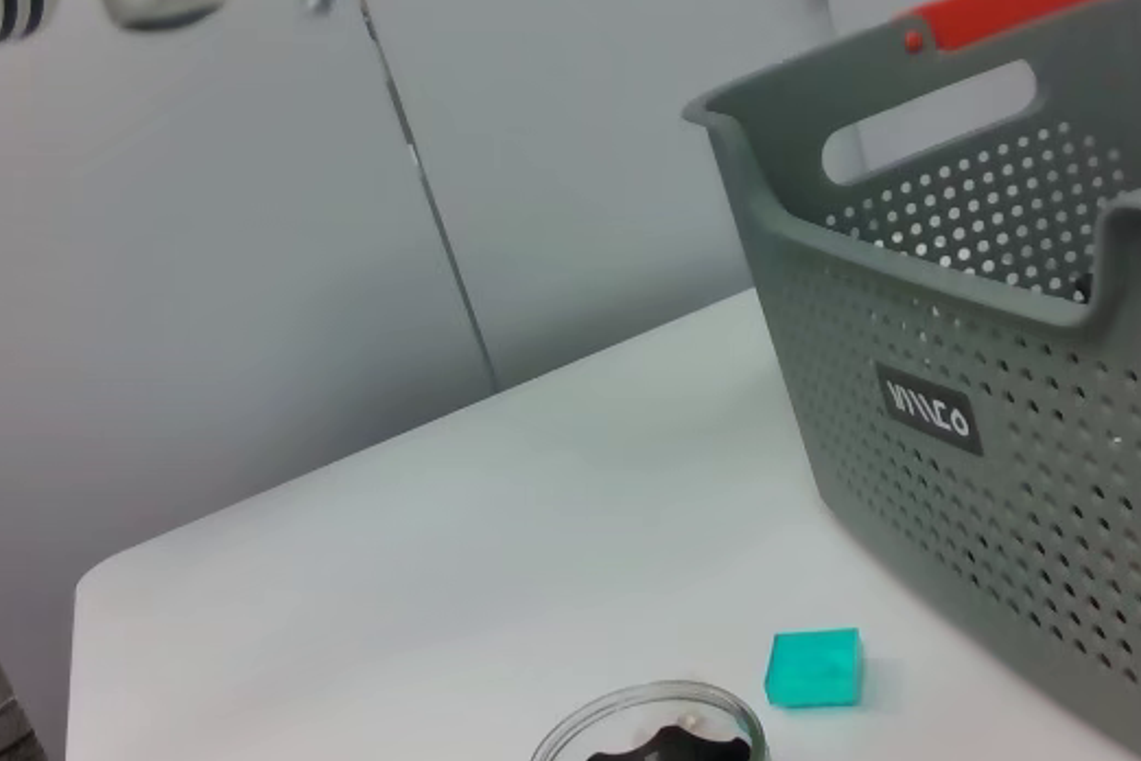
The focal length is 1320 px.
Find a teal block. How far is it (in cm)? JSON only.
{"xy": [816, 668], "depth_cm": 50.1}
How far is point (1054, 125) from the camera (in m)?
0.634
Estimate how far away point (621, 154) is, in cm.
94.2
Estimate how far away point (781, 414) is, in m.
0.731
